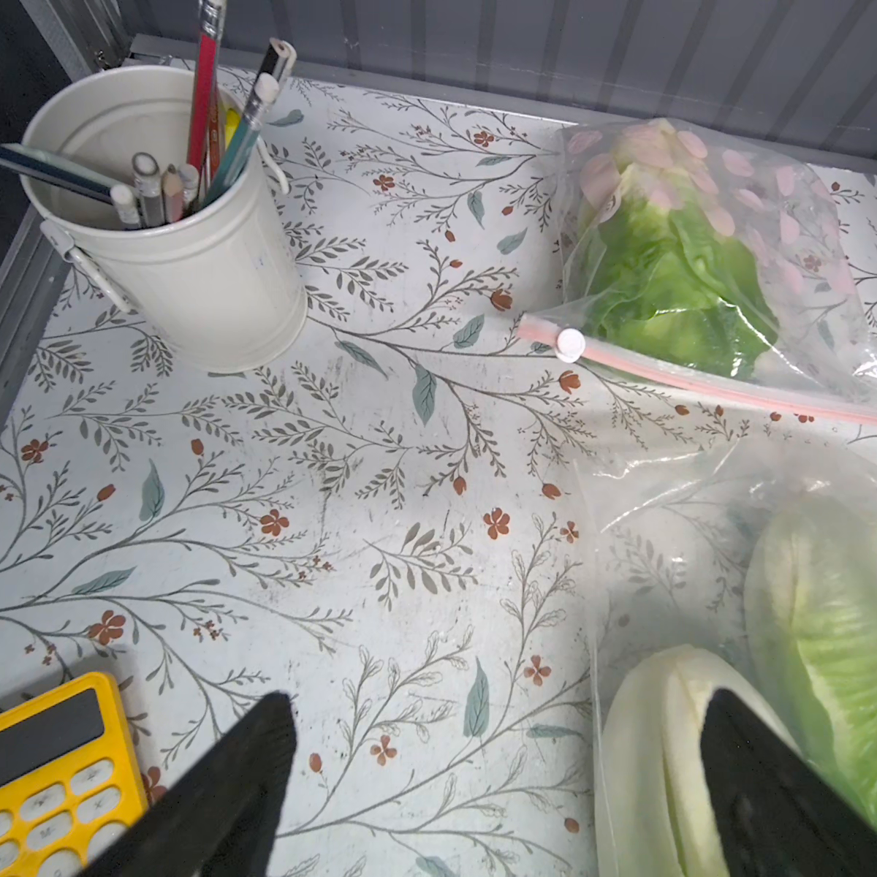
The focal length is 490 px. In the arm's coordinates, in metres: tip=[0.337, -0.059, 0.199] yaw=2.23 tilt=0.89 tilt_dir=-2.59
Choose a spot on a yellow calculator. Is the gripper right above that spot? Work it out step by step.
Yellow calculator: at (15, 775)
Going straight down, the gripper lands at: (453, 686)
Error right in the image ≈ -0.186 m
Error up in the image ≈ -0.029 m
Image right, in the arm's axes = (cos(yaw), sin(yaw)) = (cos(2.23), sin(2.23)) = (-0.612, 0.790)
Image up, in the arm's axes = (-sin(yaw), cos(yaw)) = (-0.790, -0.612)
Move = error right * image right + error up * image up = -0.186 * (-0.612, 0.790) + (-0.029) * (-0.790, -0.612) = (0.137, -0.129) m
Goal = tip + move = (0.337, -0.059) + (0.137, -0.129) = (0.474, -0.188) m
Distance to move = sqrt(0.137^2 + (-0.129)^2) = 0.188 m
Lined up (within 0.02 m)? 0.188 >= 0.02, so no
